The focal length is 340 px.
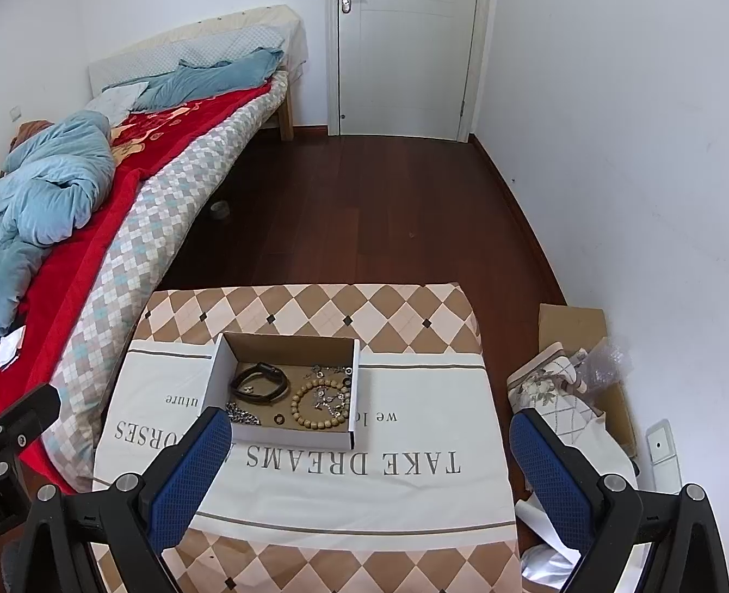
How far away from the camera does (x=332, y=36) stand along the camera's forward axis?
1.515 m

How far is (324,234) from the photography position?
1342mm

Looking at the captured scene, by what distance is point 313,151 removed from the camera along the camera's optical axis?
1.873 metres

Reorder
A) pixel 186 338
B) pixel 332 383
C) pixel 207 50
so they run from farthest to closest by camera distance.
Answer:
pixel 207 50 > pixel 186 338 > pixel 332 383

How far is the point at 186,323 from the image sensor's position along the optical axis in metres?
0.497

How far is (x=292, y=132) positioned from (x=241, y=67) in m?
0.637

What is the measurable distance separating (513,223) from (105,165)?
163.3 cm

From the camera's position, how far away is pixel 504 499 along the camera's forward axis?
33.0cm

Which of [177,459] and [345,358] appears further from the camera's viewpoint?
[345,358]

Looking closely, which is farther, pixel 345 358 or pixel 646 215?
pixel 646 215

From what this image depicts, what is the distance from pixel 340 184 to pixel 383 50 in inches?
36.47

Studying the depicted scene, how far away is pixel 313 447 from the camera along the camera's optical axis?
369 mm

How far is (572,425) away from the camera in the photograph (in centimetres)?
61.9

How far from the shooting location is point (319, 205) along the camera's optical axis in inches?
58.50

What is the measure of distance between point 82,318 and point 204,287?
692 millimetres

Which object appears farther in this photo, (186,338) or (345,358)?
(186,338)

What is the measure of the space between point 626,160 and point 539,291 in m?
0.633

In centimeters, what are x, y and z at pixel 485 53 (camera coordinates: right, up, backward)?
(71.6, 148.0, -153.5)

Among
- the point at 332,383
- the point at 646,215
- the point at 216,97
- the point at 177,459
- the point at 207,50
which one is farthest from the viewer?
the point at 207,50

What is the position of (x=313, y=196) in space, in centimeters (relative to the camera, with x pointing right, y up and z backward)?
(-24.1, 47.6, -153.5)

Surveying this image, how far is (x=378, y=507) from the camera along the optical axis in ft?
1.080

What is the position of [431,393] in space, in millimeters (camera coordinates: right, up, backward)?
(89, -129, -429)

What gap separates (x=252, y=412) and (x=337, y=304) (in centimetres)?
21.2
